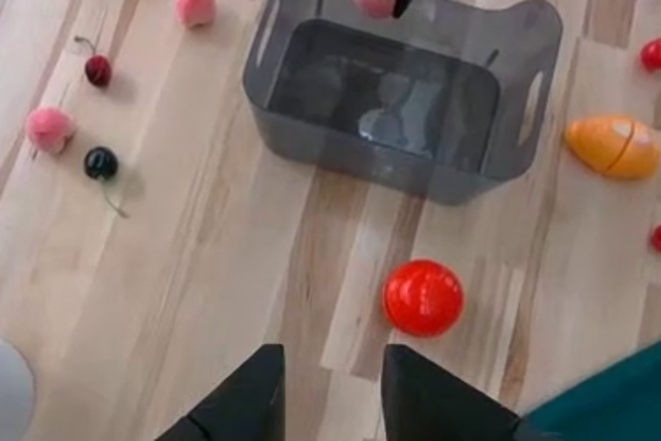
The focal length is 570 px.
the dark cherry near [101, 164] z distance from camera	42.3 cm
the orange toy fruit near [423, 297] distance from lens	39.1 cm
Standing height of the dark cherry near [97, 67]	1.7 cm
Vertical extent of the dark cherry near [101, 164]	1.7 cm
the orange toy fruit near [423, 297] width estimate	5.4 cm
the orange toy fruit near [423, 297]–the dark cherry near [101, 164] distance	25.3 cm
